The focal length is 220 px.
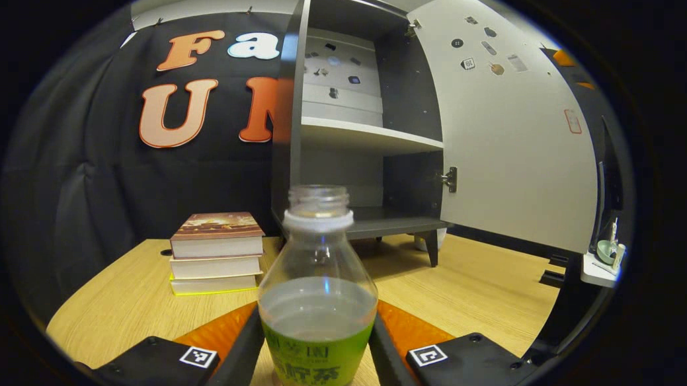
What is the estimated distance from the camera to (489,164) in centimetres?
33.7

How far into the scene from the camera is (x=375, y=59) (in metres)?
0.73

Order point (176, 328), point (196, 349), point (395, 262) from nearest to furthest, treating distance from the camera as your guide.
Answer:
point (196, 349)
point (176, 328)
point (395, 262)

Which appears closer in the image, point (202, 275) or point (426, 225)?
point (202, 275)

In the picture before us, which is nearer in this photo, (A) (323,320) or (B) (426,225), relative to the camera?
(A) (323,320)

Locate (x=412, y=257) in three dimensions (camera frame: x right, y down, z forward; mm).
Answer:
(204, 204, 558)

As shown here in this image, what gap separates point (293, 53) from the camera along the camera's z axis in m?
0.34

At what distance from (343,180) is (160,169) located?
69.3 cm

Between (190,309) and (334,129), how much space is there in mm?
435

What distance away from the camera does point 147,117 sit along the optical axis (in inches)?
20.21

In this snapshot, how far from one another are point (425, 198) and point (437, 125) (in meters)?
0.22

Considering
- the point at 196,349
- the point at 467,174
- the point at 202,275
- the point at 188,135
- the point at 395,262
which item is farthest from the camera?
the point at 188,135

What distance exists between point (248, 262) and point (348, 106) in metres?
0.63

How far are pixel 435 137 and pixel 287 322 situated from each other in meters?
0.54

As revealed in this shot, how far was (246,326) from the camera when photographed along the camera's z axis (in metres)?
0.09

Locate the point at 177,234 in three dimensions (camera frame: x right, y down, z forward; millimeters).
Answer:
(-309, 86, 300)

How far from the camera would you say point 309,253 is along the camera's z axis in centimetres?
9.2

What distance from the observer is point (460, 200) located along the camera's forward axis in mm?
402

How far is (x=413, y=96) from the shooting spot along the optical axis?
1.842 feet

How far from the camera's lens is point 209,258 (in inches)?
12.11

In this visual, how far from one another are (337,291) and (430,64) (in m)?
0.65

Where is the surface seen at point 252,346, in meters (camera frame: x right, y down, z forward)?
(-0.046, 0.095, 0.078)

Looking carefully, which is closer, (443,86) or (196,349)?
(196,349)
